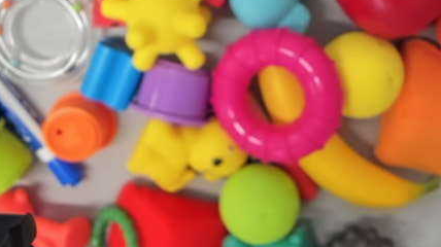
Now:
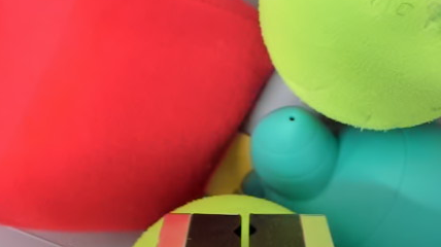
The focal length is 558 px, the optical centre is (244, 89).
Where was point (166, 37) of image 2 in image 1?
[195, 234]
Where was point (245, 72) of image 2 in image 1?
[223, 232]
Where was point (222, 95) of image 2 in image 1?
[218, 242]
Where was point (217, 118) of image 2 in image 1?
out of view
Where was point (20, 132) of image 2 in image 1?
out of view
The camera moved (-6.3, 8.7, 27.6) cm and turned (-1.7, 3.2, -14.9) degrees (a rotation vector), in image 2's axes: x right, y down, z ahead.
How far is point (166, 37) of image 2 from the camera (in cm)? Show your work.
In image 1: (195, 234)
Lens distortion: small
Corrected for the turn = (195, 234) rotated by (1.7, -3.2, 14.9) degrees = (131, 196)
Disparity in y = 196 - 37 = 159 px
Pixels from centre = 196 - 89 = 107 px
Depth = (focal length · move down - pixels from centre · move ahead) / disparity = (558 · 8.7 - 107 · 27.6) / 159 = (4854.6 - 2953.2) / 159 = 1901.4 / 159 = 12.0 cm
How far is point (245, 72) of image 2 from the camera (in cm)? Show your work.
In image 1: (223, 232)
Lens distortion: small
Corrected for the turn = (223, 232) rotated by (1.7, -3.2, 14.9) degrees = (158, 201)
Disparity in y = 201 - 72 = 129 px
Pixels from centre = 201 - 89 = 112 px
Depth = (focal length · move down - pixels from centre · move ahead) / disparity = (558 · 8.7 - 112 · 27.6) / 129 = (4854.6 - 3091.2) / 129 = 1763.4 / 129 = 13.7 cm
